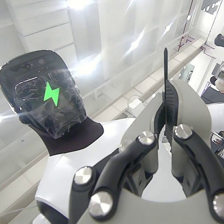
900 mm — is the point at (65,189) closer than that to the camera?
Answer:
yes
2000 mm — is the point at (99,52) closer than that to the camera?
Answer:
no
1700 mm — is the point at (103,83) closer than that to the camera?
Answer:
no
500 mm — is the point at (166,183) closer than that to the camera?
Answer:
yes
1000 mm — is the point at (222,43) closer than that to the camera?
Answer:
no
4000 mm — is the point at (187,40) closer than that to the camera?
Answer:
no
